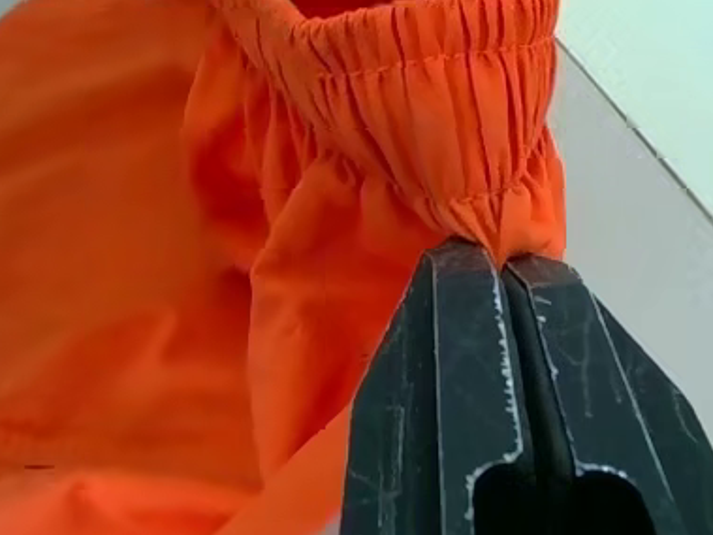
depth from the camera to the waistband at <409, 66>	9.0 cm.
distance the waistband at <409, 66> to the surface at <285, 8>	2.3 cm.
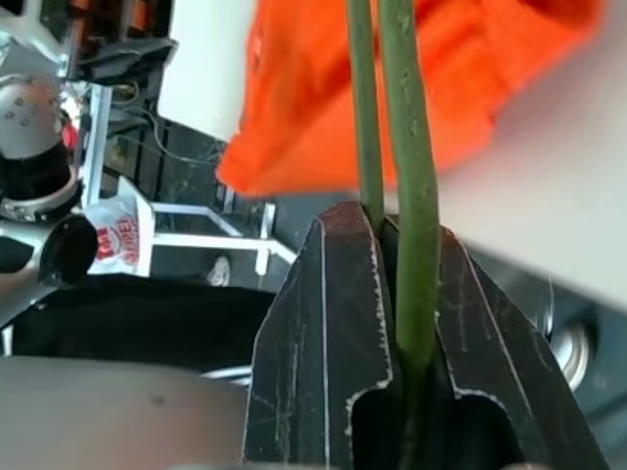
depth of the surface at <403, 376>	6.4 cm.
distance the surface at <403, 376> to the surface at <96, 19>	34.2 cm.
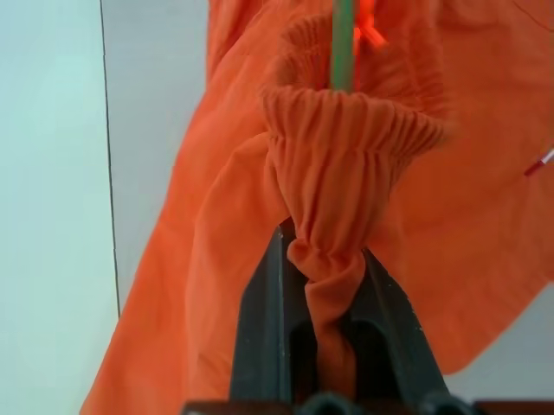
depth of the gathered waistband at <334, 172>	6.0 cm.
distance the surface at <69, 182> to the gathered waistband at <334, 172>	31.7 cm.
